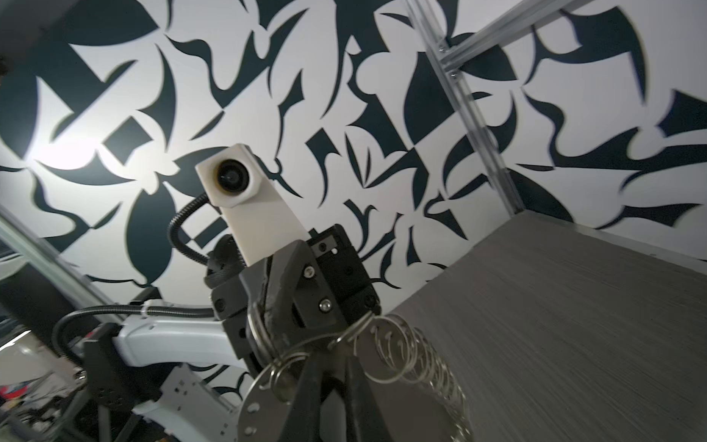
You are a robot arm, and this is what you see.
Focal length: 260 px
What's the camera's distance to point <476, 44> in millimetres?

500 mm

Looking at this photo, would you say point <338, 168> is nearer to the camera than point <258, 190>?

No

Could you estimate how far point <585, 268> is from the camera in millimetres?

483 mm

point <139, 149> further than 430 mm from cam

Yes

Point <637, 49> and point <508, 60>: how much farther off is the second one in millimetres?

156 mm

